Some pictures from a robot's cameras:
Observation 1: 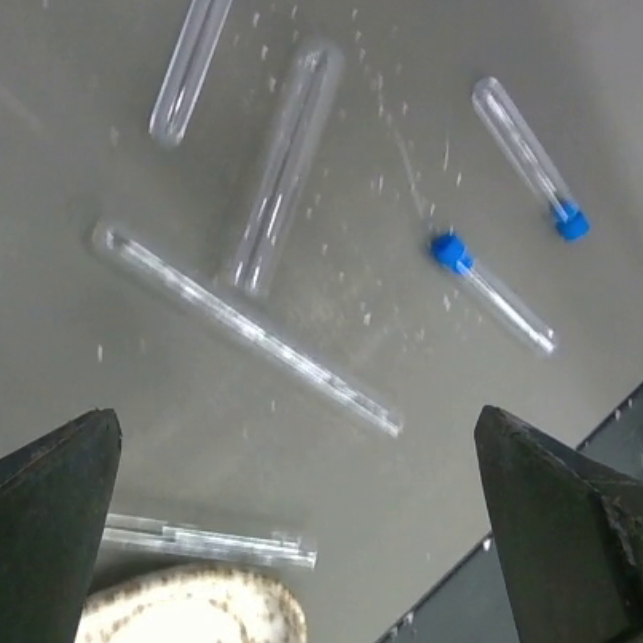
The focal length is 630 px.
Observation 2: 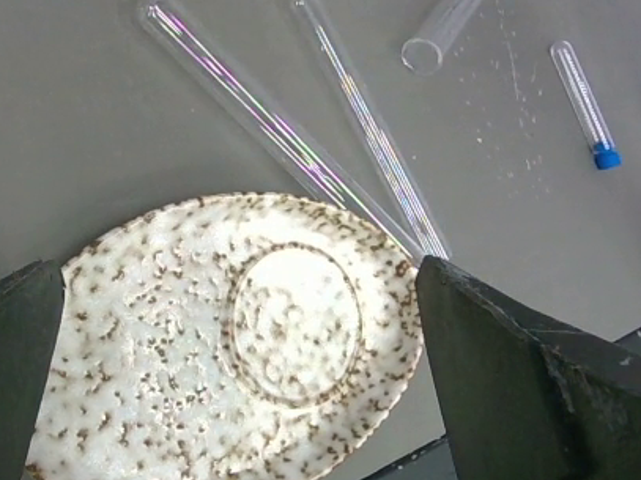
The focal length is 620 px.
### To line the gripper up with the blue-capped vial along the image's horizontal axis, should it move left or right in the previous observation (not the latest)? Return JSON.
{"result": "right"}

